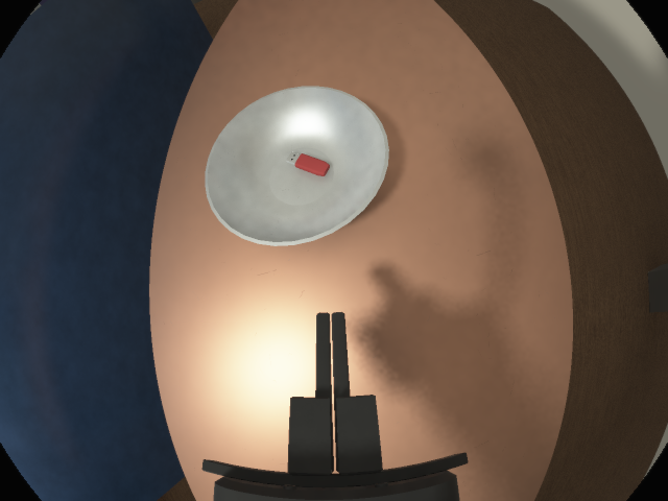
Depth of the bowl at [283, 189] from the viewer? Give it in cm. approximately 23.5 centimetres
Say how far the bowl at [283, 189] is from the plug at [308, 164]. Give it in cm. approximately 3.6 centimetres
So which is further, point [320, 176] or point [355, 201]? point [320, 176]
